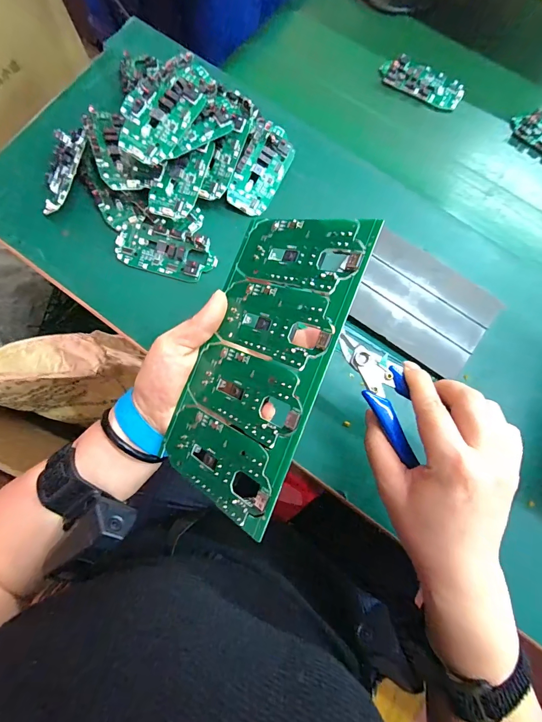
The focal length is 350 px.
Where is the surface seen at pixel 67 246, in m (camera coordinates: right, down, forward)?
(-0.210, -0.118, 0.362)

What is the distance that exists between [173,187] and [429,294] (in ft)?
0.879

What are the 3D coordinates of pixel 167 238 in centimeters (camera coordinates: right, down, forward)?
(-10.4, -12.3, 35.3)

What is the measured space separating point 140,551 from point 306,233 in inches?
12.81

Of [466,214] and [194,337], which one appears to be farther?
[466,214]

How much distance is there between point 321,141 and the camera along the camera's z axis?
387 millimetres

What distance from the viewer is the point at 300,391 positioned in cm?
20.2

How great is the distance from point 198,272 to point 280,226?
0.129 metres

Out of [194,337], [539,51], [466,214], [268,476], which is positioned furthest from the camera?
[539,51]

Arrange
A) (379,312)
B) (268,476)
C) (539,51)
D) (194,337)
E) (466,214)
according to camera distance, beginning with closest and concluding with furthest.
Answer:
(268,476) → (194,337) → (379,312) → (466,214) → (539,51)

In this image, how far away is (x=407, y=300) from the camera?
13.33 inches

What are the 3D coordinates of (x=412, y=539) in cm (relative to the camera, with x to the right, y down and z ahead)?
(8.9, 11.1, 21.9)

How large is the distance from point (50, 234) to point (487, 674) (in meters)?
0.508

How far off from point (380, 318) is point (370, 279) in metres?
0.039

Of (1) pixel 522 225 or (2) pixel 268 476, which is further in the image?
(1) pixel 522 225

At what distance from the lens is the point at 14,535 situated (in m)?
0.264

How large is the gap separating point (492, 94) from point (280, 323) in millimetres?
436

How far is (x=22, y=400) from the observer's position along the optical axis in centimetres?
61.2

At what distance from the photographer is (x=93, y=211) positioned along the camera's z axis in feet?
1.196

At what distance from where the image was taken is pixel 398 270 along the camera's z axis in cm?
34.5

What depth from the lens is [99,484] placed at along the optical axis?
0.888ft

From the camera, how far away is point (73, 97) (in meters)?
0.387
